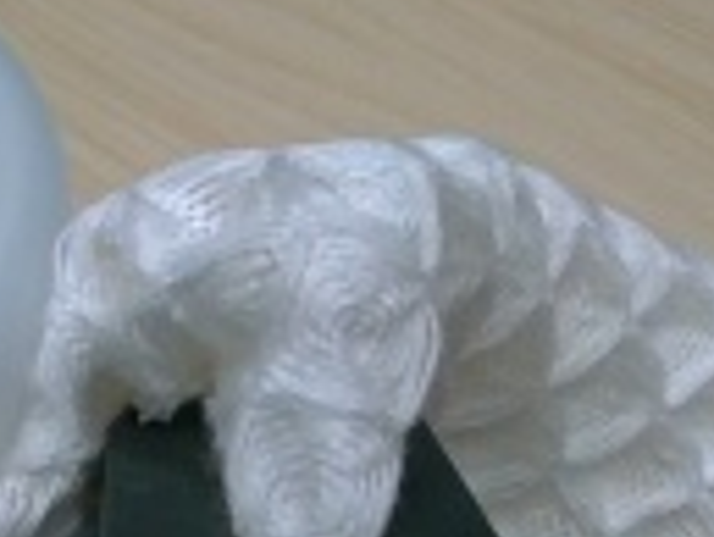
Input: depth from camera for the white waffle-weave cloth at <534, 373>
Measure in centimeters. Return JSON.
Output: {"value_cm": 12.2}
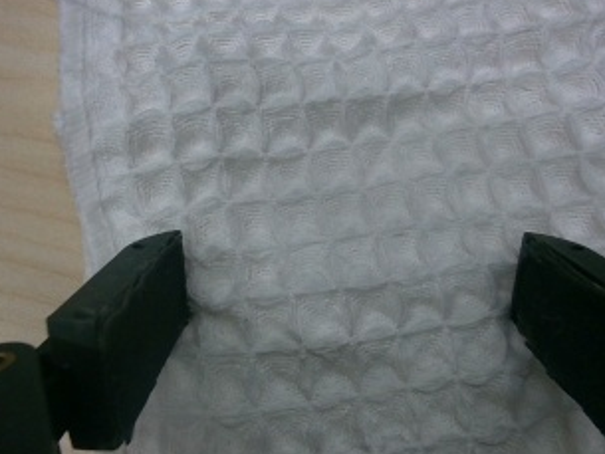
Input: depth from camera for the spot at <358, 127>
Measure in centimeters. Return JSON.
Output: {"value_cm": 11.6}
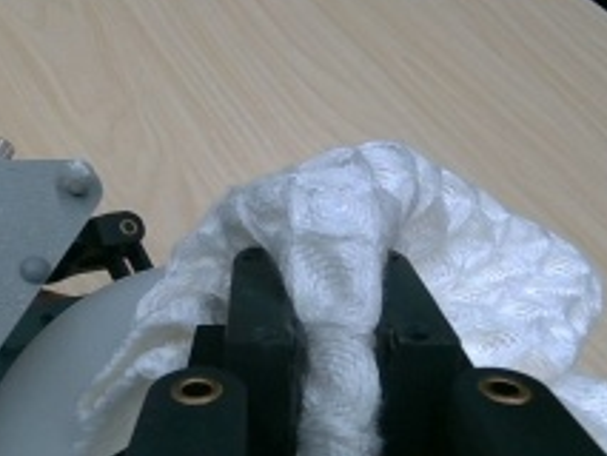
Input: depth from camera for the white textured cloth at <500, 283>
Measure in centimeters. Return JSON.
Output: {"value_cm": 13.0}
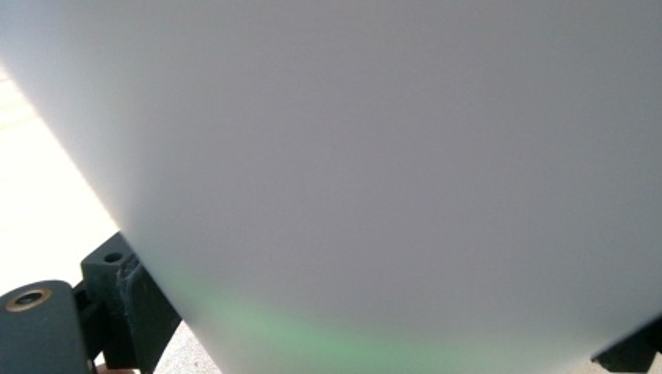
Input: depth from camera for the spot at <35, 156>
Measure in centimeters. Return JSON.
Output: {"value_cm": 18.5}
